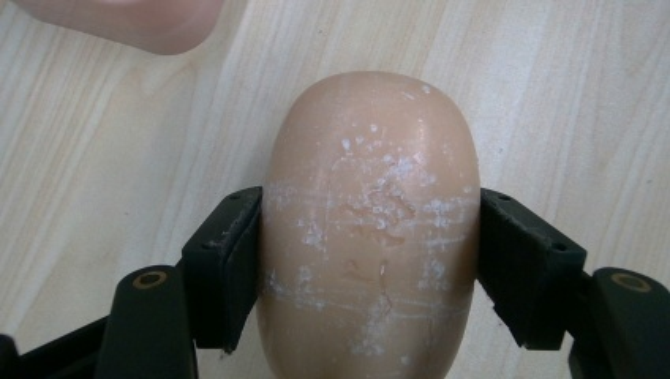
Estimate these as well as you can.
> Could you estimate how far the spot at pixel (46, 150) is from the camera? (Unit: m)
around 0.135m
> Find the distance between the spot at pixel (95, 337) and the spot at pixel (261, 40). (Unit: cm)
around 11.6cm
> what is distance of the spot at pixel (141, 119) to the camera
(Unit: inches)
around 5.3in
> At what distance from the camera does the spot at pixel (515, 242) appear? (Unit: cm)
around 7.6cm
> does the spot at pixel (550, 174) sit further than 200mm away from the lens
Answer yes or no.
no
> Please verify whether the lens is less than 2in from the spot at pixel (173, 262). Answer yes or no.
no
